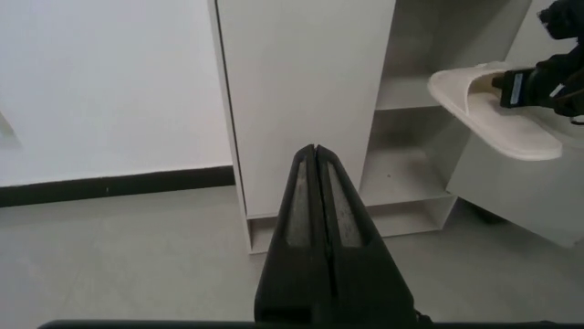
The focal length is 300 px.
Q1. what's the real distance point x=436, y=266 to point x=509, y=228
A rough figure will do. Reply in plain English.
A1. They're about 11 in apart.

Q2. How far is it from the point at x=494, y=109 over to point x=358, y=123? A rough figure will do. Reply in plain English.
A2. Close to 9 in.

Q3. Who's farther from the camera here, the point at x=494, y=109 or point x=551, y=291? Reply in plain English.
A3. point x=551, y=291

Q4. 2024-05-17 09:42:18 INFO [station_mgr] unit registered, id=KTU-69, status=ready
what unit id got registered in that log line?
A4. The registered unit id is KTU-69.

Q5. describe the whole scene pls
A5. A room with a plain grey floor, a white wall with a dark baseboard, and a light-coloured cabinet that has a flat panel and open shelving beside it. Dark pointed gripper fingers stick up from the bottom centre. On the right, a black mechanical-looking part is by a cream-white object shaped like a slipper or scoop.

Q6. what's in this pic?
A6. A wrist or gripper camera view of a pale cabinet with open shelves against a white wall, with dark gripper fingers in front and a white slipper-like item at the right.

